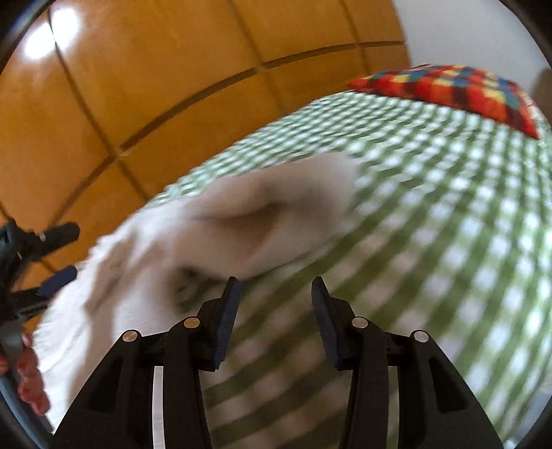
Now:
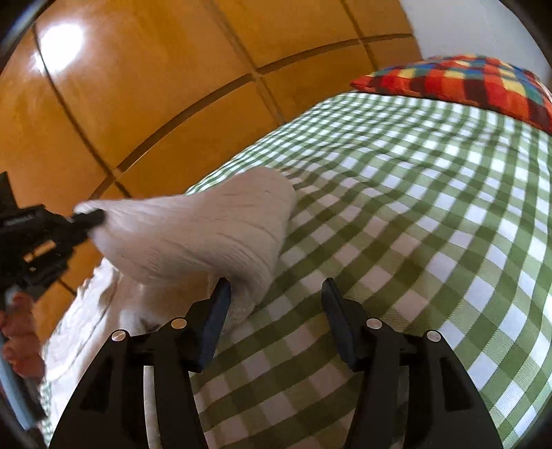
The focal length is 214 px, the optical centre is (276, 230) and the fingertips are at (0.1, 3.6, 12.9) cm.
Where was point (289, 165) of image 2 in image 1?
[299, 148]
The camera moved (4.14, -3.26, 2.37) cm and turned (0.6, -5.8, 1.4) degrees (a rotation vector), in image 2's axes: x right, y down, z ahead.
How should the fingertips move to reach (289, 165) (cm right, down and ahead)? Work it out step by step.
Match in image 1: (299, 148)
Lens distortion: small
Corrected for the turn = (299, 148) rotated by (-0.6, 5.8, -1.4) degrees = (319, 148)
Disparity in x = 319 - 289 = 30 px
Pixels from centre = 319 - 276 = 43 px
Depth = (focal length × move right - pixels from centre × move ahead) / disparity = (214 × 4.14 - 43 × 2.37) / 30 = (885.96 - 101.91) / 30 = 784.05 / 30 = 26.1 cm
Right of the camera ≈ 1.7 cm
Down from the camera ≈ -8.2 cm
Offset = (right, down, depth) - fingertips = (1.7, -8.2, 26.1) - (0.1, 3.6, 12.9) = (1.6, -11.8, 13.2) cm
Would the fingertips close on that exact spot? no
